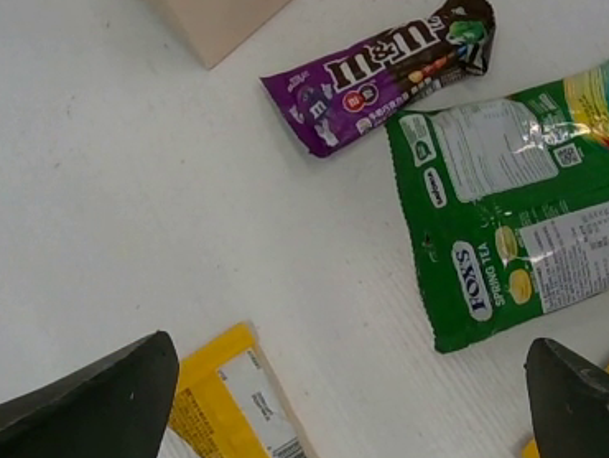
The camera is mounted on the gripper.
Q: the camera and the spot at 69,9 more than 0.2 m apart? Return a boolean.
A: True
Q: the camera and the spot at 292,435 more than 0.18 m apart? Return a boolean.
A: True
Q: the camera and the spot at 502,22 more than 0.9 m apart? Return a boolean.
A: False
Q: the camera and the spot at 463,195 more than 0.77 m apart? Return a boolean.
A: False
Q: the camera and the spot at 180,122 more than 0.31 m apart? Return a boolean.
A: True
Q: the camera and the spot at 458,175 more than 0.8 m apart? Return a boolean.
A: False
